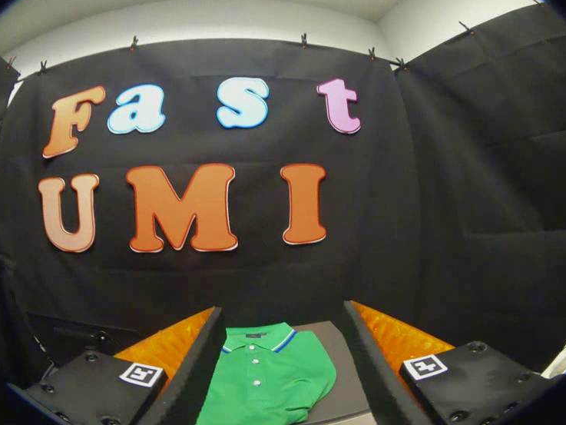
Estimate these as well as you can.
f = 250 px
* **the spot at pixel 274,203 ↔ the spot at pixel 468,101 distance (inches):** 39.6
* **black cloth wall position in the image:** 213,275
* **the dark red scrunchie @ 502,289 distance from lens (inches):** Not in this picture
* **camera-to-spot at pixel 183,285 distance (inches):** 32.1
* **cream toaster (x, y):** Cream toaster not found
